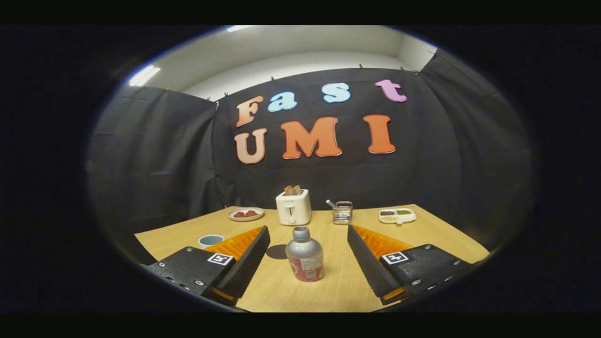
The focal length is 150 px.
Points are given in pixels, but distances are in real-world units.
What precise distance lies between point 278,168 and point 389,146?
2.390ft

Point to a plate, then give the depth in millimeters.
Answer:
(233, 217), 784 millimeters

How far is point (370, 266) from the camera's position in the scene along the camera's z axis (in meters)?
0.080

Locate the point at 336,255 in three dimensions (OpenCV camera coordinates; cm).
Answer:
(9.1, 26.5, 38.0)

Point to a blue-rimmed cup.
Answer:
(211,240)

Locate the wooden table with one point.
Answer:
[436, 234]

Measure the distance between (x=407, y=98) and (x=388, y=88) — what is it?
0.483ft

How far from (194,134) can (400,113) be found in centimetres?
150.0

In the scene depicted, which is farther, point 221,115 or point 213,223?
point 221,115

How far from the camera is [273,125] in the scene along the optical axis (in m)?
0.991

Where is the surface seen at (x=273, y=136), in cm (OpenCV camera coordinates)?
(-22.0, -30.3, 100.0)

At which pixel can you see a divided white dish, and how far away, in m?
(397, 215), 0.565 m

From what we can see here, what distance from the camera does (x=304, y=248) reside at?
257 millimetres

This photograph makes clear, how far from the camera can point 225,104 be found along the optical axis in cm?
110.7

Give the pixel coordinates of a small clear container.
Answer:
[342,212]

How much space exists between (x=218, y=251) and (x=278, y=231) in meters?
0.551

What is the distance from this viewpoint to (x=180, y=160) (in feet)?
2.788

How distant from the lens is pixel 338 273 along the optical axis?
0.935 feet

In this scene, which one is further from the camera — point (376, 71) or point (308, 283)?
point (376, 71)

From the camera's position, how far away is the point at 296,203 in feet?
2.135

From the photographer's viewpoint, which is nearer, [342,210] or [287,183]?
[342,210]

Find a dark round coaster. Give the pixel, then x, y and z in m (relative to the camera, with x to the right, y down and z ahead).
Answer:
[276,252], at (-0.090, 0.275, 0.417)

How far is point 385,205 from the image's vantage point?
2.747 ft
